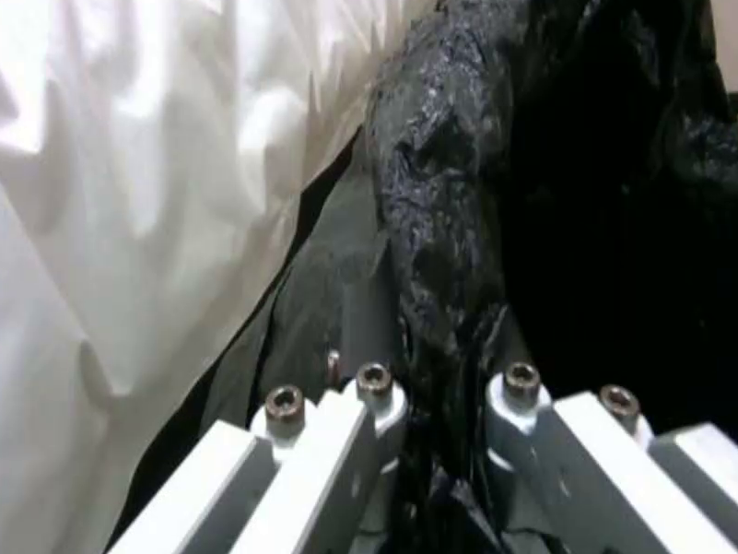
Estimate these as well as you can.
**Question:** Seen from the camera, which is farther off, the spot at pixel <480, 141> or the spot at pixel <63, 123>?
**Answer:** The spot at pixel <63, 123>, it's more distant.

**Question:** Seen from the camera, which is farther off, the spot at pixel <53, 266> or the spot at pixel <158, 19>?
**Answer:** The spot at pixel <158, 19>, it's more distant.

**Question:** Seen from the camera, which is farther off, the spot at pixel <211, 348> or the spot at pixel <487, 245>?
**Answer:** The spot at pixel <211, 348>, it's more distant.

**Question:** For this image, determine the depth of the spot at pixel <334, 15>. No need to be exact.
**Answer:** Its depth is about 425 millimetres.

